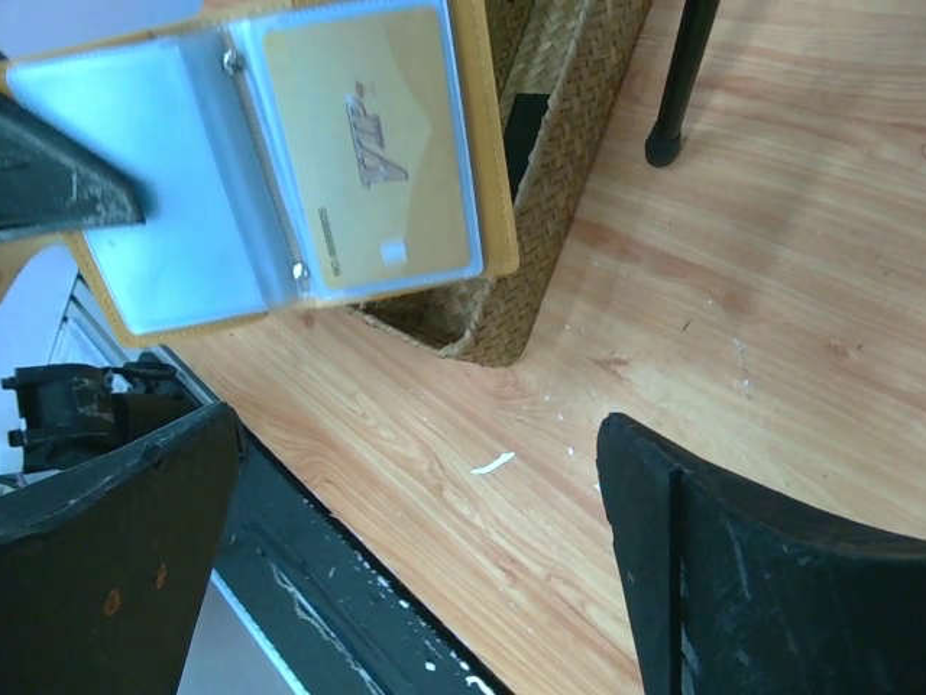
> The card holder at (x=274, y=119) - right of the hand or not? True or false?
false
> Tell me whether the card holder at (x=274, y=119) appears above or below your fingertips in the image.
The card holder at (x=274, y=119) appears above the fingertips in the image.
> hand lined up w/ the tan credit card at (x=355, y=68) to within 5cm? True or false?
true
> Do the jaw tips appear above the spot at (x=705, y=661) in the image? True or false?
True.
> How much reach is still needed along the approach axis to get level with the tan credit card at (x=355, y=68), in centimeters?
11cm ahead.
